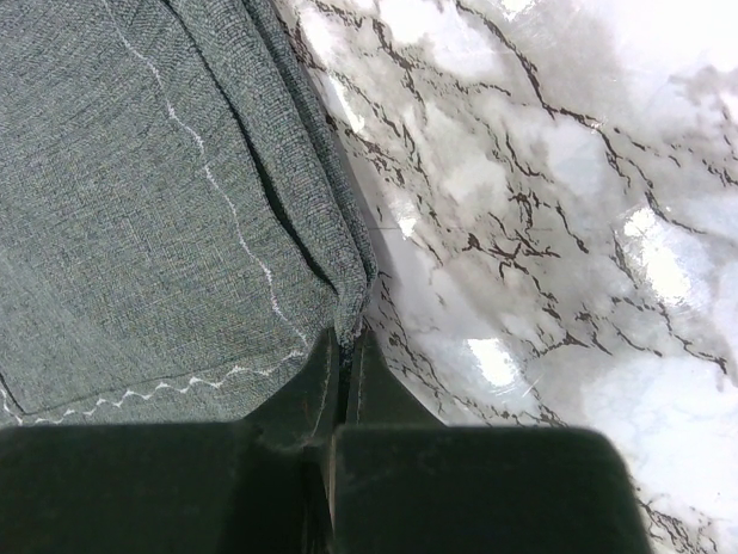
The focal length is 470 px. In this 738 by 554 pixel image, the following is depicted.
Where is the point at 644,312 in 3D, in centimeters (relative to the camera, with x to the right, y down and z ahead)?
(7.7, 1.0, 13.0)

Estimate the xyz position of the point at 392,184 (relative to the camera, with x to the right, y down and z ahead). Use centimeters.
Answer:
(0.7, -2.7, 13.9)

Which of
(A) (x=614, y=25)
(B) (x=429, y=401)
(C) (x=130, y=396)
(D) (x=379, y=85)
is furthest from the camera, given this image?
(C) (x=130, y=396)

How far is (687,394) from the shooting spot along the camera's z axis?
13.5 centimetres

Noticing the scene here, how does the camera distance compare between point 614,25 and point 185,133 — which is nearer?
point 614,25

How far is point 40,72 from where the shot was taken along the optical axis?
0.16 meters

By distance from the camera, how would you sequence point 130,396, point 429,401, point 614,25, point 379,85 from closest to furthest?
point 614,25, point 379,85, point 429,401, point 130,396

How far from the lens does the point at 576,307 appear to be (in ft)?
0.45

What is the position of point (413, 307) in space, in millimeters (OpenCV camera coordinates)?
(15, 10, 152)

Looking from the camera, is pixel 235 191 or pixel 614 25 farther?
pixel 235 191

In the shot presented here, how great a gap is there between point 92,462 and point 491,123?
119mm

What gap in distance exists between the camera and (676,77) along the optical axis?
10.8 centimetres

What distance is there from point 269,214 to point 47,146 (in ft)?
0.30

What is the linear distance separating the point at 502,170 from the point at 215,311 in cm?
10.8

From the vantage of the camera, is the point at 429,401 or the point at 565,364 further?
the point at 429,401

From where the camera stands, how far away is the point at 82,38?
0.481ft

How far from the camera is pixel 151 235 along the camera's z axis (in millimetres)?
165

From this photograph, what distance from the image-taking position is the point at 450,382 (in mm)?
159

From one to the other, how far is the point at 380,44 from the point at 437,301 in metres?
0.08

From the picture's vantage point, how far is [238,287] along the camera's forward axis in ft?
0.53

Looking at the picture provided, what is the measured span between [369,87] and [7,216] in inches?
6.12

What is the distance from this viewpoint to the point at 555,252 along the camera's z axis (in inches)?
5.19

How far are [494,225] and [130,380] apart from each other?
16.2 centimetres
